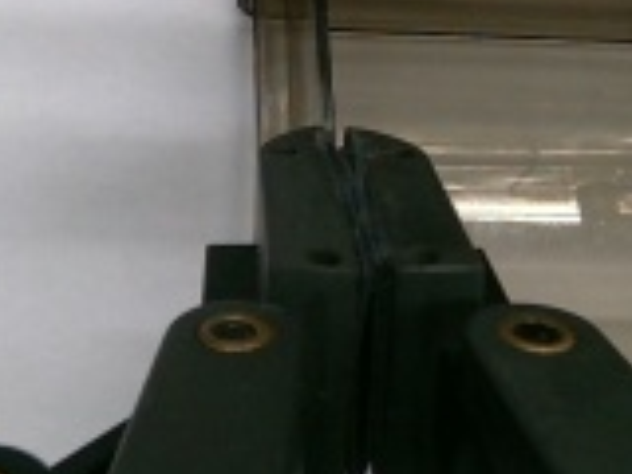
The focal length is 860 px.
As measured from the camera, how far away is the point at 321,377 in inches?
3.24

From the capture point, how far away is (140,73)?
0.145 m

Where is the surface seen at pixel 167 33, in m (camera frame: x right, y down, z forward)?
(-0.026, -0.036, 0.148)

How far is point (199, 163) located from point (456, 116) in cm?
4.4

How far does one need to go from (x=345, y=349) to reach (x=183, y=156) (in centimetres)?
6.9

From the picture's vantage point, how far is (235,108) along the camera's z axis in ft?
0.478

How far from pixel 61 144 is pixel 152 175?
16 millimetres

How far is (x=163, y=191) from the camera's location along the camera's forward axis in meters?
0.139

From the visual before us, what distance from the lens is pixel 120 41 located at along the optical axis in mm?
146

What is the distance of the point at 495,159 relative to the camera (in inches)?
5.56

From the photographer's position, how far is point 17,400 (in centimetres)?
12.6

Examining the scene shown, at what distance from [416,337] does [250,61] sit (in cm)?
8.1

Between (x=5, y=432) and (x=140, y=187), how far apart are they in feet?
0.140

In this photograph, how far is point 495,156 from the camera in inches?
5.58

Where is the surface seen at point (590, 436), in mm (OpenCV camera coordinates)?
(20, 14, 64)

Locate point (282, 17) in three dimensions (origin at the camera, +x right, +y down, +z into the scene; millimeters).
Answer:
(-6, -36, 140)

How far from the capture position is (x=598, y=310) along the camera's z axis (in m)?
0.133
